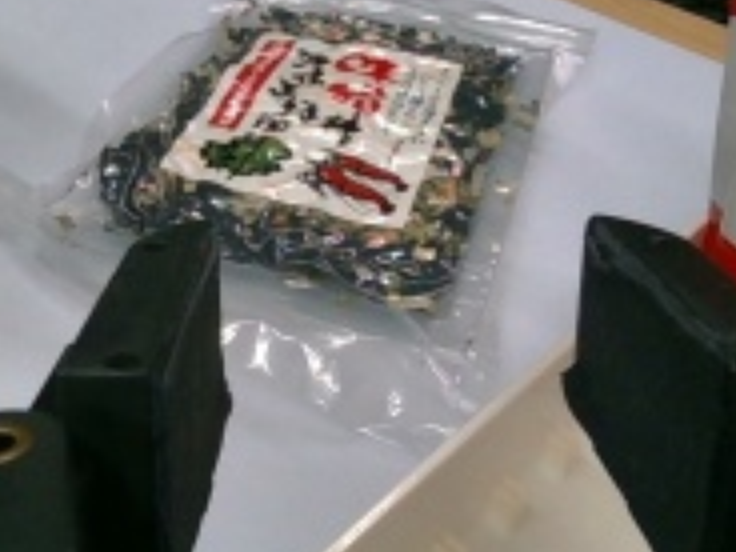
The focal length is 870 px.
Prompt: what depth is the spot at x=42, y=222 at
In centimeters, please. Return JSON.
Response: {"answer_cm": 33.7}

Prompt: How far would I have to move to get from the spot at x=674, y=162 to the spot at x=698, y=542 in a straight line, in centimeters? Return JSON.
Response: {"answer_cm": 32.9}

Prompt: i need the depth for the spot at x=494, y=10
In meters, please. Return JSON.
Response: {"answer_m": 0.449}

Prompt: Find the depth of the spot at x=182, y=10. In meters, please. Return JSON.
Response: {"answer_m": 0.460}

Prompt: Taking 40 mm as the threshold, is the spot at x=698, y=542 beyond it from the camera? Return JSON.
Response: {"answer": true}

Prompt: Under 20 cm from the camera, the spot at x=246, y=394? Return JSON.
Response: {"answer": false}

